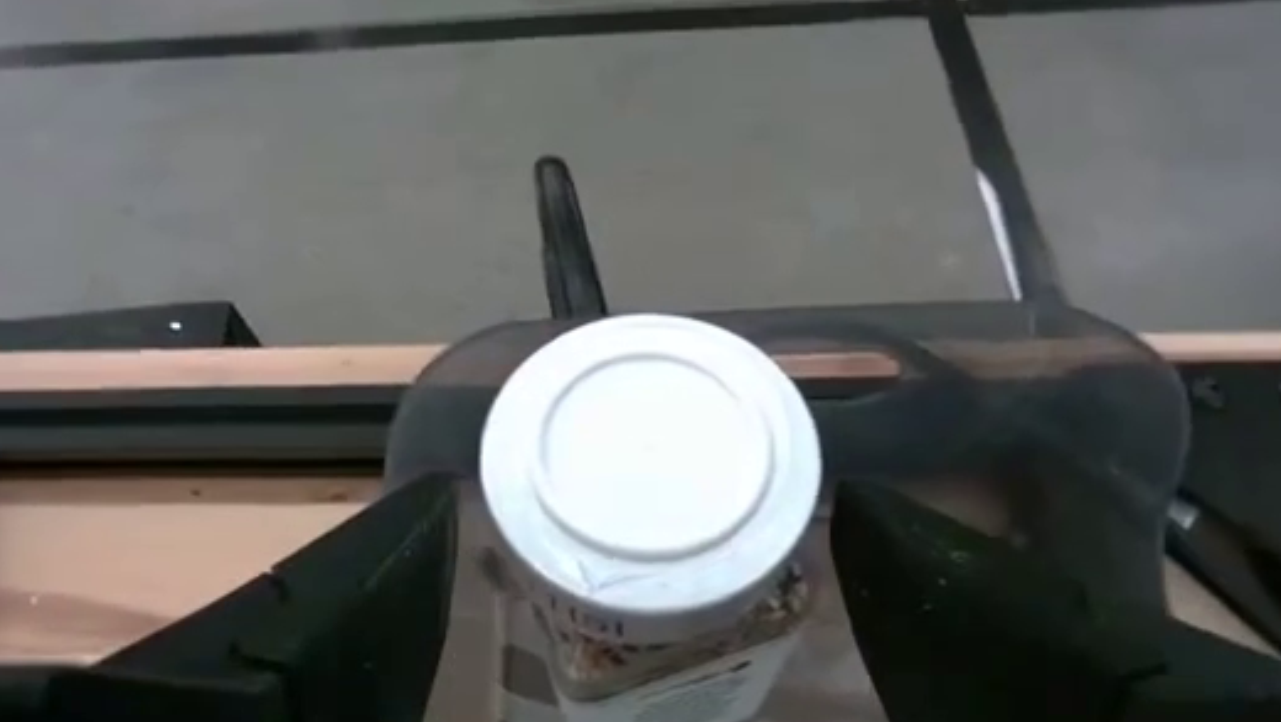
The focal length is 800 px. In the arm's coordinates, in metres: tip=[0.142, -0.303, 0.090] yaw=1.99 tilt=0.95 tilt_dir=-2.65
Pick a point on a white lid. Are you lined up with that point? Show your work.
White lid: at (646, 449)
Spot straight below the gripper: (653, 509)
Offset right in the image ≈ -0.001 m
Offset up in the image ≈ 0.006 m
Image right, in the arm's axes = (cos(yaw), sin(yaw)) = (cos(1.99), sin(1.99)) = (-0.407, 0.913)
Image up, in the arm's axes = (-sin(yaw), cos(yaw)) = (-0.913, -0.407)
Move = offset right × image right + offset up × image up = -0.001 × (-0.407, 0.913) + 0.006 × (-0.913, -0.407) = (-0.005, -0.003) m
Target = tip + move = (0.142, -0.303) + (-0.005, -0.003) = (0.137, -0.306) m
Distance to move = √((-0.005)² + (-0.003)²) = 0.006 m
Lined up (within 0.02 m)? 0.006 < 0.02, so yes
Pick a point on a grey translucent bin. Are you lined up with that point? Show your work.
Grey translucent bin: at (1030, 434)
Spot straight below the gripper: (653, 509)
Offset right in the image ≈ 0.084 m
Offset up in the image ≈ 0.041 m
Image right, in the arm's axes = (cos(yaw), sin(yaw)) = (cos(1.99), sin(1.99)) = (-0.407, 0.913)
Image up, in the arm's axes = (-sin(yaw), cos(yaw)) = (-0.913, -0.407)
Move = offset right × image right + offset up × image up = 0.084 × (-0.407, 0.913) + 0.041 × (-0.913, -0.407) = (-0.072, 0.060) m
Target = tip + move = (0.142, -0.303) + (-0.072, 0.060) = (0.070, -0.243) m
Distance to move = √((-0.072)² + 0.060²) = 0.094 m
Lined up (within 0.02 m)? 0.094 ≥ 0.02, so no
